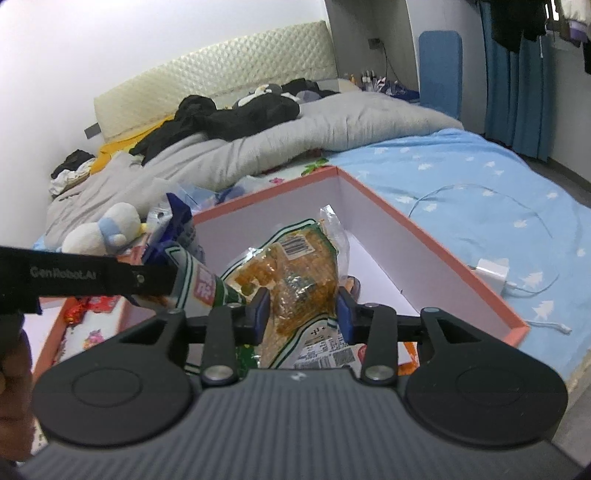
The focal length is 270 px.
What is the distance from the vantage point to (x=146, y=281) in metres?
0.136

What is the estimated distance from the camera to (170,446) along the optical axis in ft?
0.106

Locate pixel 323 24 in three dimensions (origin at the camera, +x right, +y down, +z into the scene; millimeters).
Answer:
(172, -1471, 1566)

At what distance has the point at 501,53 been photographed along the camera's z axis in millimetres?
1302

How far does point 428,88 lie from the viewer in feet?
4.693

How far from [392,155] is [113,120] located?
6.480ft

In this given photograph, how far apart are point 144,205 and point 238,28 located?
1.649 metres

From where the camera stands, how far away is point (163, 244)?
6.44 inches

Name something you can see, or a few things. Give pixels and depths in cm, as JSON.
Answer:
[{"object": "orange snack packet", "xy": [296, 270], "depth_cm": 15.2}, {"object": "white charger", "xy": [493, 275], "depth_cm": 26.7}]

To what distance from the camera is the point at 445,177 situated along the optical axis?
1.737ft

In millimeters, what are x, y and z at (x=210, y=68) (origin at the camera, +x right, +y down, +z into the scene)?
(-615, -1114, 1595)

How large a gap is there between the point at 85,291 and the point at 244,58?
76.61 inches

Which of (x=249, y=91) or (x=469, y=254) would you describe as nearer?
(x=469, y=254)

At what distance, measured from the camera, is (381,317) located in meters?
0.089

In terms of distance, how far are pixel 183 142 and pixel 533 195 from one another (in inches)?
39.06

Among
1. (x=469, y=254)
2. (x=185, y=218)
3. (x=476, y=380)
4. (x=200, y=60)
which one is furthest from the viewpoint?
(x=200, y=60)

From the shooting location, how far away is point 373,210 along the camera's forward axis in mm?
323

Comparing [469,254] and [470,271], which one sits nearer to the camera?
[470,271]
